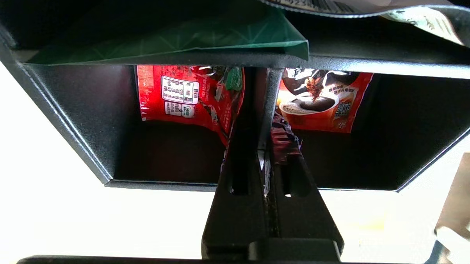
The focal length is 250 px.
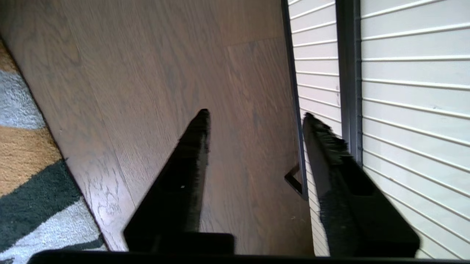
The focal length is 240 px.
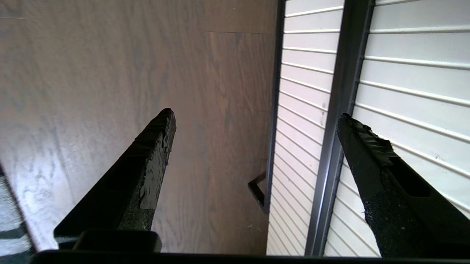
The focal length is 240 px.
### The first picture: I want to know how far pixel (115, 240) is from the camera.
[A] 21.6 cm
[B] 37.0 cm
[B] 37.0 cm

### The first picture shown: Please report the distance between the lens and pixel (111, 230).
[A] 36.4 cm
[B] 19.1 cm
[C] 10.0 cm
[A] 36.4 cm

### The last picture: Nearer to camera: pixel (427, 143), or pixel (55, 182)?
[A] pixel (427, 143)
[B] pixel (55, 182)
[A] pixel (427, 143)

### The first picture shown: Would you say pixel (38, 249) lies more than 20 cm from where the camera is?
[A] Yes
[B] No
[A] Yes

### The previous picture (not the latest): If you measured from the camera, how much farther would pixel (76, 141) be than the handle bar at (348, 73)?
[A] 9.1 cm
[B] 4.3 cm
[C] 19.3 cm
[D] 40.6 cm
[C] 19.3 cm

